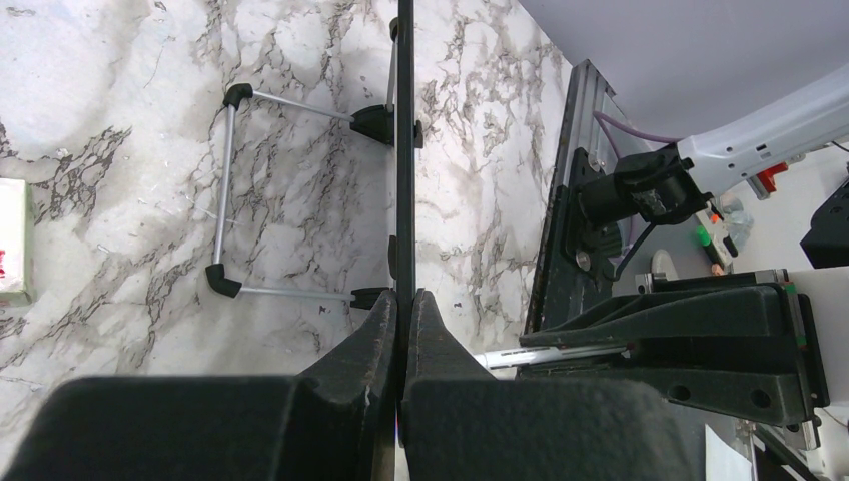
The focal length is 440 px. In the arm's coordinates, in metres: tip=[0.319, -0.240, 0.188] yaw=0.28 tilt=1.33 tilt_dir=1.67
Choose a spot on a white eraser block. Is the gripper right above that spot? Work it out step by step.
White eraser block: at (19, 225)
Going straight down, the gripper lands at: (252, 361)
Error right in the image ≈ -0.124 m
Error up in the image ≈ 0.046 m
Image right, in the arm's axes = (cos(yaw), sin(yaw)) = (cos(0.28), sin(0.28)) = (0.961, 0.276)
Image up, in the arm's axes = (-sin(yaw), cos(yaw)) = (-0.276, 0.961)
Move = error right × image right + error up × image up = -0.124 × (0.961, 0.276) + 0.046 × (-0.276, 0.961) = (-0.132, 0.010) m
New position = tip + move = (0.319, -0.240) + (-0.132, 0.010) = (0.187, -0.230) m
Distance to move = √((-0.132)² + 0.010²) = 0.132 m
Lined up (within 0.02 m)? 0.132 ≥ 0.02, so no
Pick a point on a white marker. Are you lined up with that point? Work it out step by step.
White marker: at (520, 356)
Going straight down, the gripper lands at: (252, 361)
Error right in the image ≈ 0.110 m
Error up in the image ≈ -0.002 m
Image right, in the arm's axes = (cos(yaw), sin(yaw)) = (cos(0.28), sin(0.28)) = (0.961, 0.276)
Image up, in the arm's axes = (-sin(yaw), cos(yaw)) = (-0.276, 0.961)
Move = error right × image right + error up × image up = 0.110 × (0.961, 0.276) + (-0.002) × (-0.276, 0.961) = (0.106, 0.028) m
New position = tip + move = (0.319, -0.240) + (0.106, 0.028) = (0.425, -0.212) m
Distance to move = √(0.106² + 0.028²) = 0.110 m
Lined up (within 0.02 m)? 0.110 ≥ 0.02, so no
